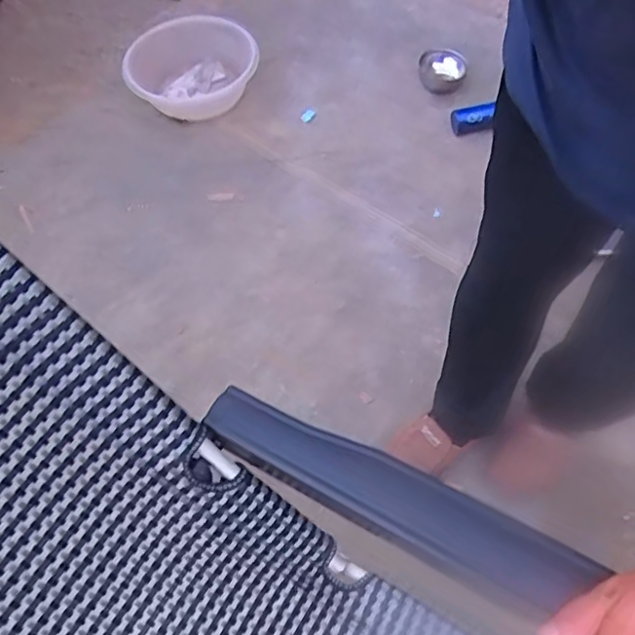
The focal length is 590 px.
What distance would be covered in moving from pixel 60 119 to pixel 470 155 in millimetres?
1040

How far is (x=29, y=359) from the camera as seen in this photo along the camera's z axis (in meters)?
0.478

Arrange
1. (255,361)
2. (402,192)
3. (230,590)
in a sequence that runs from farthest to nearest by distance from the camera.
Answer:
(402,192) > (255,361) > (230,590)

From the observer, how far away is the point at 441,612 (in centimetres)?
61.6

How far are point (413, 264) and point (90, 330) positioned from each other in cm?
86.2

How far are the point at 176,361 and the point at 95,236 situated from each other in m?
0.413

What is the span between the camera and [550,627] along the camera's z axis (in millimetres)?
418

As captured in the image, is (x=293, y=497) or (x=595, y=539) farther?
(x=595, y=539)

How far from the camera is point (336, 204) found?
52.69 inches

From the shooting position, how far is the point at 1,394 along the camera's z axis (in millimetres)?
472

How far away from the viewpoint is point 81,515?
510 millimetres

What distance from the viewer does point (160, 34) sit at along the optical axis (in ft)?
4.881

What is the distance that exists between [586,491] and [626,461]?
0.099 metres

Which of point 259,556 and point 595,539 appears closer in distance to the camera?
point 259,556

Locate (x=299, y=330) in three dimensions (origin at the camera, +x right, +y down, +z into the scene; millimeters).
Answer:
(-36, 27, 1180)

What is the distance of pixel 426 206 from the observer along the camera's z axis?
1319mm

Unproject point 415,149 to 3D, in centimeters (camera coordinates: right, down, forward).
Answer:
(23.5, -40.3, 140.6)

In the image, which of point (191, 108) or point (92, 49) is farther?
point (92, 49)

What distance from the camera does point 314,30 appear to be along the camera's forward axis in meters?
1.629

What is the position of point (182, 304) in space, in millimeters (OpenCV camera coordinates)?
(-278, -27, 1208)

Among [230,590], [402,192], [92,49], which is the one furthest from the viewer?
[92,49]

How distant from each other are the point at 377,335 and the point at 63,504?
752 millimetres

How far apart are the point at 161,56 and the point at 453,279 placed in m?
0.930
